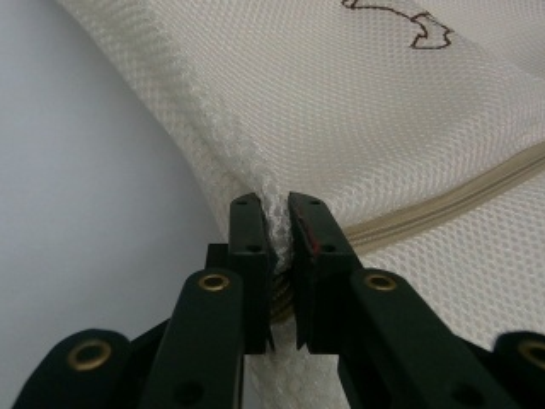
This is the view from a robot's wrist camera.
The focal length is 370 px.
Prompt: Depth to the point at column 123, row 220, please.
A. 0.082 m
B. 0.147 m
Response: B.

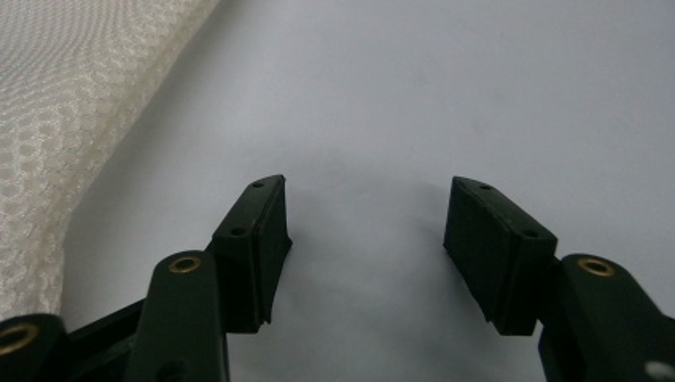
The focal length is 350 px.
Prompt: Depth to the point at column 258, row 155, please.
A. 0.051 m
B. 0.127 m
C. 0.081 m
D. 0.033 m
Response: B.

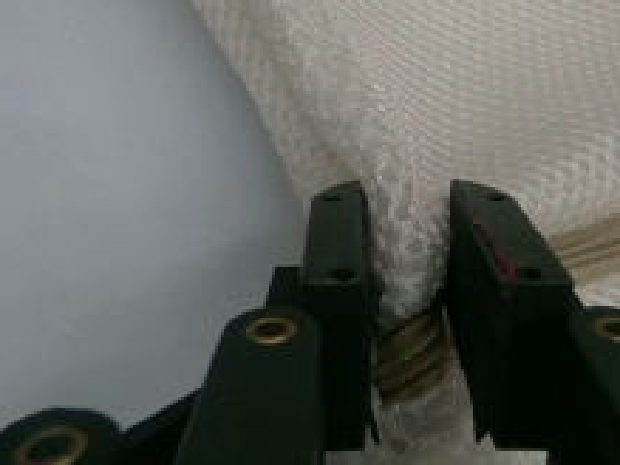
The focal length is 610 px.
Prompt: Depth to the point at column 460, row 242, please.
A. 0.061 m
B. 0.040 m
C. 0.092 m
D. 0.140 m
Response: C.

